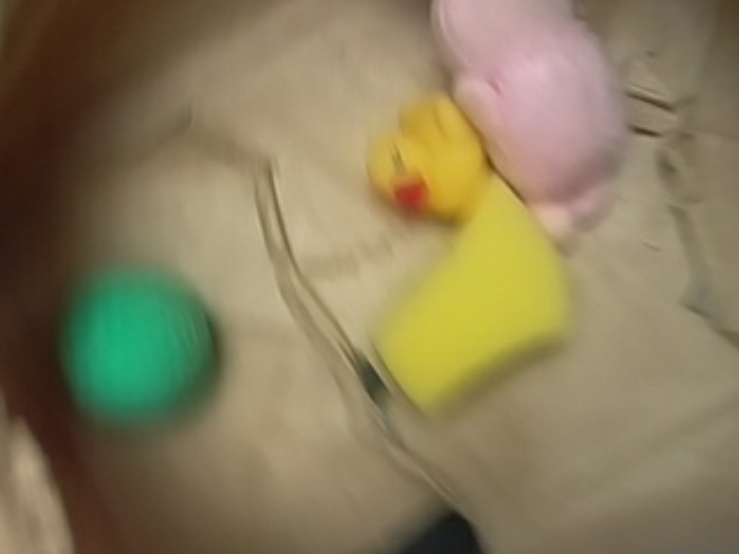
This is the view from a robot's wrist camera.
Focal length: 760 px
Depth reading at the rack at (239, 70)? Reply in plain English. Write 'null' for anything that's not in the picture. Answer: null
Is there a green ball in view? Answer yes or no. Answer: Yes.
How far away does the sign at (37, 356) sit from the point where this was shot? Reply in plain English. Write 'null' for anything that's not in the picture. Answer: null
